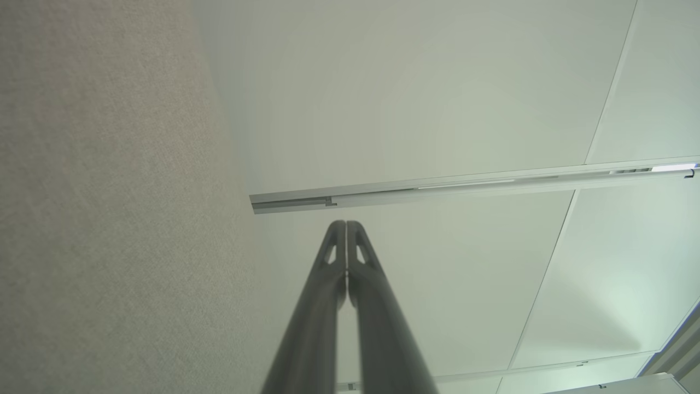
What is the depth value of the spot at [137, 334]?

about 18.0 cm

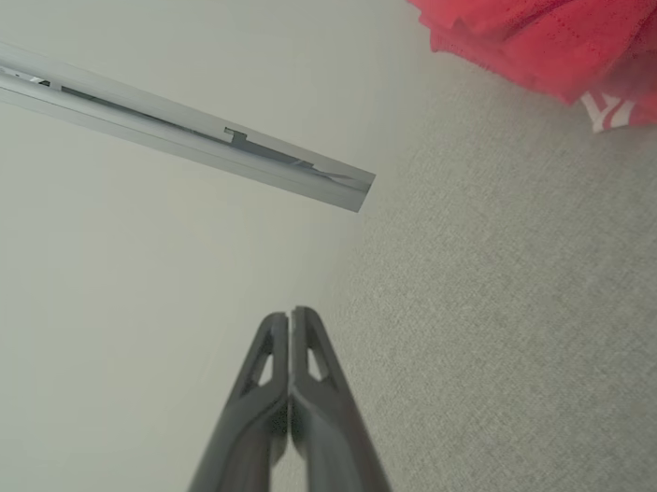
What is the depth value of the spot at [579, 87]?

about 16.7 cm

